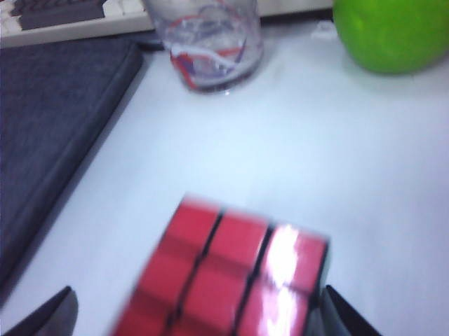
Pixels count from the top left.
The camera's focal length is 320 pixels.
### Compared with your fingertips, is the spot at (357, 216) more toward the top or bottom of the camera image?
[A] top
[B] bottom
[A] top

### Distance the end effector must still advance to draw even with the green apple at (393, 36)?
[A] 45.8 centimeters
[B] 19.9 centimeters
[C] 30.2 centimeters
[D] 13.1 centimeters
[D] 13.1 centimeters

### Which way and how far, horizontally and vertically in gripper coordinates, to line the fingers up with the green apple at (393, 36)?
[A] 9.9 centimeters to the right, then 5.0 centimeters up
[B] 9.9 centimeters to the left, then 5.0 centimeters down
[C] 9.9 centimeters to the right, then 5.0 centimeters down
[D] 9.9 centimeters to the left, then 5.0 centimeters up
[A] 9.9 centimeters to the right, then 5.0 centimeters up

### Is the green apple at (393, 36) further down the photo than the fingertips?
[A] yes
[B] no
[B] no

